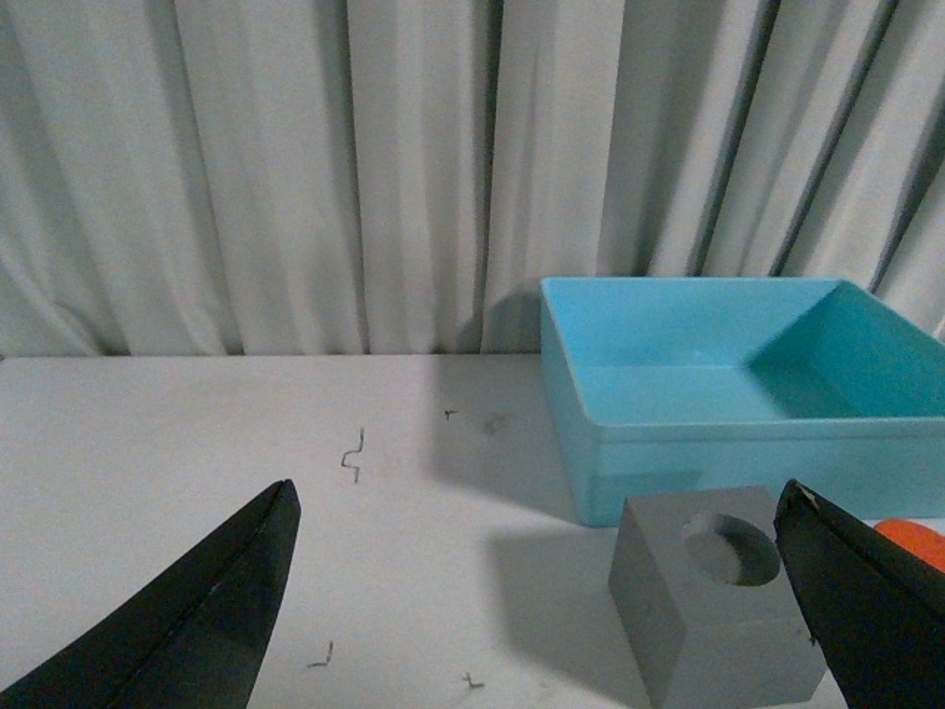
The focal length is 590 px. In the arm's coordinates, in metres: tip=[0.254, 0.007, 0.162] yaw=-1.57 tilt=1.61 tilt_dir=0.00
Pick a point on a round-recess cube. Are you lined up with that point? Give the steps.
Round-recess cube: pixel (709, 629)
Spot straight below the gripper: below the image
Gap right in the image ≈ 0.108 m
Gap up in the image ≈ 0.103 m
Image right, in the arm's axes = (cos(yaw), sin(yaw)) = (cos(-1.57), sin(-1.57)) = (0.001, -1.000)
Image up, in the arm's axes = (-sin(yaw), cos(yaw)) = (1.000, 0.001)
Move = gap right × image right + gap up × image up = 0.108 × (0.001, -1.000) + 0.103 × (1.000, 0.001) = (0.103, -0.108) m
Target = tip + move = (0.254, 0.007) + (0.103, -0.108) = (0.357, -0.101) m
Distance to move = √(0.103² + (-0.108)²) = 0.149 m
Lined up (within 0.02 m)? 0.149 ≥ 0.02, so no
